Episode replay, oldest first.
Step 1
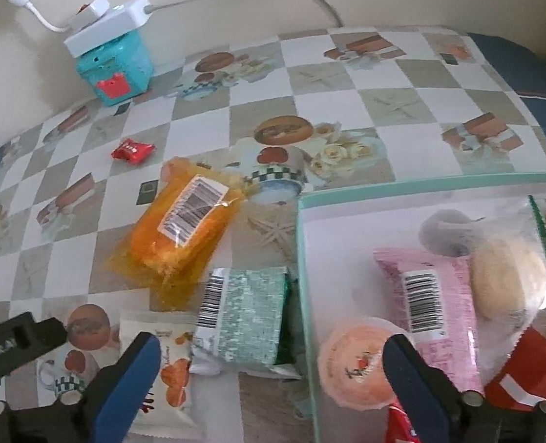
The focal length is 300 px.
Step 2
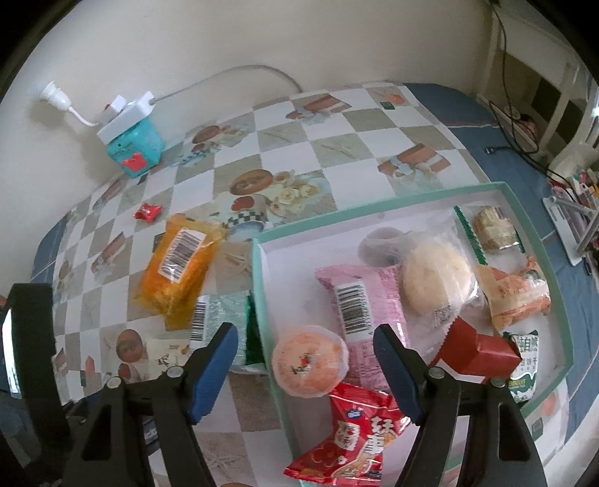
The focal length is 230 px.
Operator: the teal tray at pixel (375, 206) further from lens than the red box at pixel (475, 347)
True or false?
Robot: true
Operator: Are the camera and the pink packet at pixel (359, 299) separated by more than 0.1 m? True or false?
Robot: true
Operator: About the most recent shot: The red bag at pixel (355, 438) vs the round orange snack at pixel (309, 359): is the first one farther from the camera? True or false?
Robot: false
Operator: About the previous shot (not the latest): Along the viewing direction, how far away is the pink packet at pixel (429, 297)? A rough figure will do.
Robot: 0.14 m from the camera.
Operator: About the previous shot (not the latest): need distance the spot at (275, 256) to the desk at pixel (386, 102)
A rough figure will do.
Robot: It comes to 0.19 m.
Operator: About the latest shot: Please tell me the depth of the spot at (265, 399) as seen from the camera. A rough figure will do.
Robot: Maybe 0.16 m.
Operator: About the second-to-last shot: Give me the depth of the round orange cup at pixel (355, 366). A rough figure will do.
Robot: 0.13 m.
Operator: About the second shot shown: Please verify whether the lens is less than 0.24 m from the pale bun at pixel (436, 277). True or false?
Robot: true
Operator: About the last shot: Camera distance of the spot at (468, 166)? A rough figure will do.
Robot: It's roughly 0.23 m from the lens.
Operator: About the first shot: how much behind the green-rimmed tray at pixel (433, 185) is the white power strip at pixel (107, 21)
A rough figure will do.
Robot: 0.06 m more distance.
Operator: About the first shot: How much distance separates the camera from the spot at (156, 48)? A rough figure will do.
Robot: Depth: 0.36 m.
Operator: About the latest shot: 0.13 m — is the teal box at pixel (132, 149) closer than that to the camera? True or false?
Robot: false
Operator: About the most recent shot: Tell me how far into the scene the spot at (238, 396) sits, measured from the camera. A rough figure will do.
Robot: It's about 0.17 m away.
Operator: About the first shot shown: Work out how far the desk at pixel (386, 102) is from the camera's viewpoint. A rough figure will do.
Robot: That's 0.27 m.
